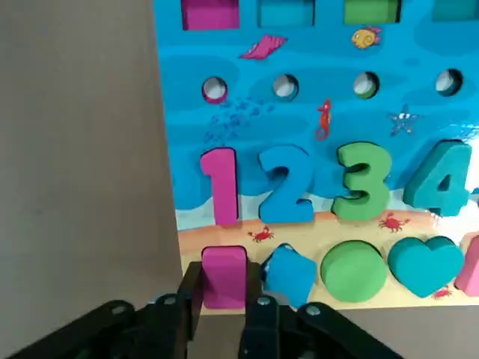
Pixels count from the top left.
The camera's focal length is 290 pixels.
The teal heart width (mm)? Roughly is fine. approximately 30 millimeters
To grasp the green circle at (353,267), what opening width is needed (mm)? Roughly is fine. approximately 29 millimeters
